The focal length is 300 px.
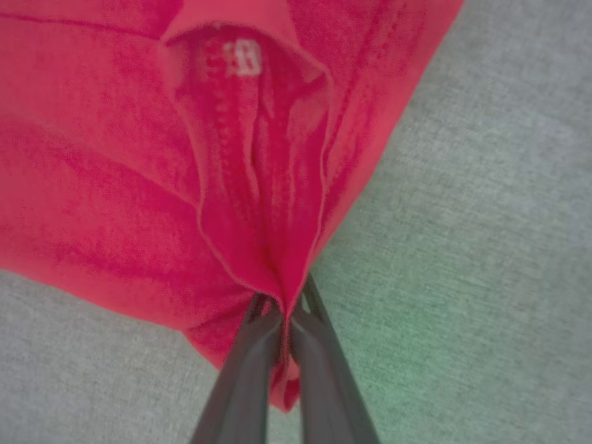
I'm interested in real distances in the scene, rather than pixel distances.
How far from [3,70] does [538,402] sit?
209 mm

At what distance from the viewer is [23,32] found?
8.8 cm

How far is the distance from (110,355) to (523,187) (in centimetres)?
15.4

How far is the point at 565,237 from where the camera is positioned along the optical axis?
0.10 meters

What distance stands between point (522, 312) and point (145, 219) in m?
0.12

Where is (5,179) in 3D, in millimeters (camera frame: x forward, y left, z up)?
(95, 100, 15)

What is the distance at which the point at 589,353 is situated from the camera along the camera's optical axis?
0.10m

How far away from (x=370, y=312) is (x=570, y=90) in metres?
0.09

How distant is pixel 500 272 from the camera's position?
9.8 centimetres

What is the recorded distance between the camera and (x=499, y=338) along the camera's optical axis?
10.0cm

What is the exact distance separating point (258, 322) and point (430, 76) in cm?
8.7

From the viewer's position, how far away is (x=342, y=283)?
0.10 meters

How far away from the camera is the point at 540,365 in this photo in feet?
0.33

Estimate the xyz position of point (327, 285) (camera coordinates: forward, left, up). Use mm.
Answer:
(99, -10, -21)

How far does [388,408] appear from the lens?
0.346 ft

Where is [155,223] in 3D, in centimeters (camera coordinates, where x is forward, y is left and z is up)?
(9.6, 4.6, -0.1)

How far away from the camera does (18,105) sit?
9.1 centimetres

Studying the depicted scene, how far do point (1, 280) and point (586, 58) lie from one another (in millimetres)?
215
